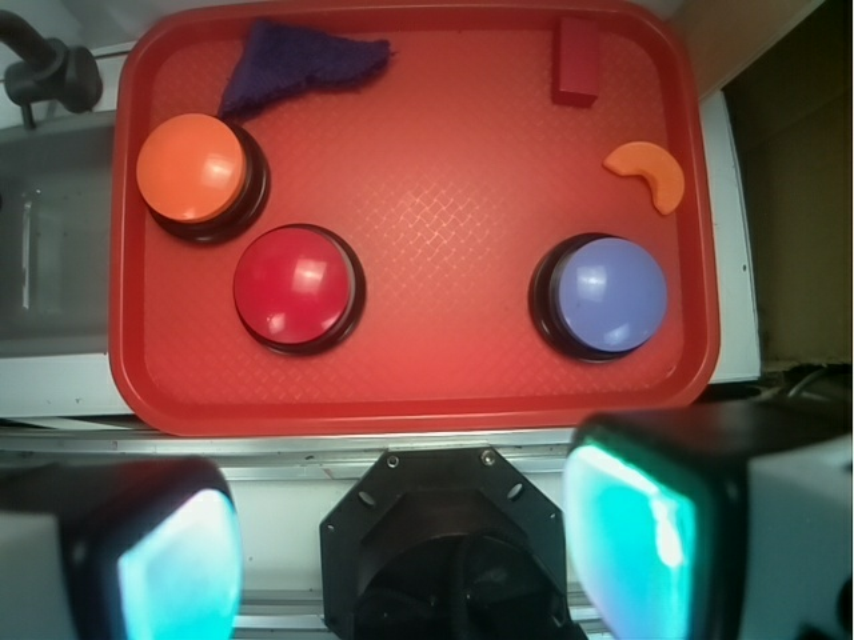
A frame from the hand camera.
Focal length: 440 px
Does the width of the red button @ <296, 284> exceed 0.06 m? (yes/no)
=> Yes
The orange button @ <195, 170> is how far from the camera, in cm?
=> 26.6 cm
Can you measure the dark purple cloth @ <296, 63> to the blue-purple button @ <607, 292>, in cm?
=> 25.3 cm
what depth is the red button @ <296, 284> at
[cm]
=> 25.7 cm
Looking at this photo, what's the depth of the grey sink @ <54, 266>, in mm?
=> 300 mm
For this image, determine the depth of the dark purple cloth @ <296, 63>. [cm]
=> 28.9 cm
